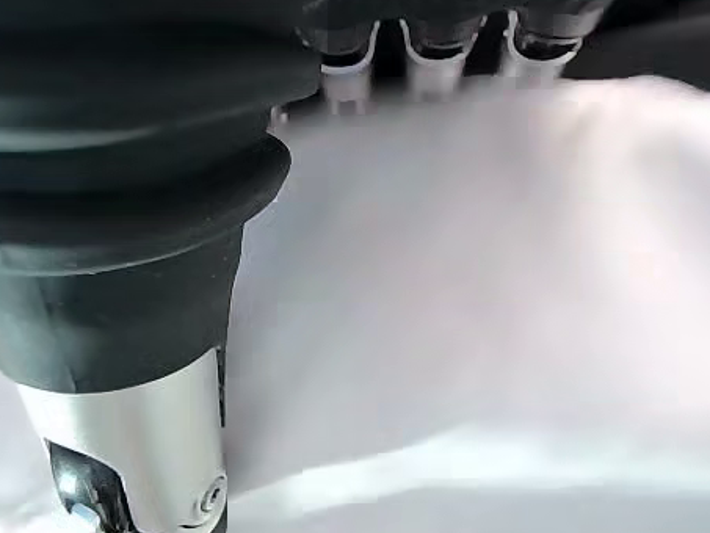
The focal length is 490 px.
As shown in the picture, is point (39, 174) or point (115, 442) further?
point (115, 442)

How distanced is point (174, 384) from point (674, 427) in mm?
104

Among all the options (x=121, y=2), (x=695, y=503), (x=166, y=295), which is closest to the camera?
(x=121, y=2)

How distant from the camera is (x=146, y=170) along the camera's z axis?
0.064m

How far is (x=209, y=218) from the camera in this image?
68 millimetres

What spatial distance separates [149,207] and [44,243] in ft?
0.042

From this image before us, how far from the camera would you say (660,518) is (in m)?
0.107

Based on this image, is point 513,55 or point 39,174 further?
point 513,55

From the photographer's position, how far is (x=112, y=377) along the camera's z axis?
7.9 cm

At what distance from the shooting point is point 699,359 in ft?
0.360

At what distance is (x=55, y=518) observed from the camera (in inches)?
4.50

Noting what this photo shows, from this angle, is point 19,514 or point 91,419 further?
point 19,514

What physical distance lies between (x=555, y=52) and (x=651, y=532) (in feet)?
0.363

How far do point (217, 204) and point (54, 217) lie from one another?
1.9 cm

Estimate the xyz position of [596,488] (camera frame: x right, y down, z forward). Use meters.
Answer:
(0.054, 0.050, 0.108)

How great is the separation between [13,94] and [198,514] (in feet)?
0.272

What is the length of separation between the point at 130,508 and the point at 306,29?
0.096 meters

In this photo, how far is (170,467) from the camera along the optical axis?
0.297 ft

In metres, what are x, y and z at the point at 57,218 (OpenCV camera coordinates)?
(-0.036, -0.006, 0.061)

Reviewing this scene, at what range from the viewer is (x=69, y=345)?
0.243 feet

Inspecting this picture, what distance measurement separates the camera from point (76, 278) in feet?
0.229

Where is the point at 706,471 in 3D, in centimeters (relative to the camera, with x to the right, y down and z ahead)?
(7.6, 4.4, 10.5)

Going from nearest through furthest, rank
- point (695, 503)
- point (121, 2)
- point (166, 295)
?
point (121, 2) → point (166, 295) → point (695, 503)
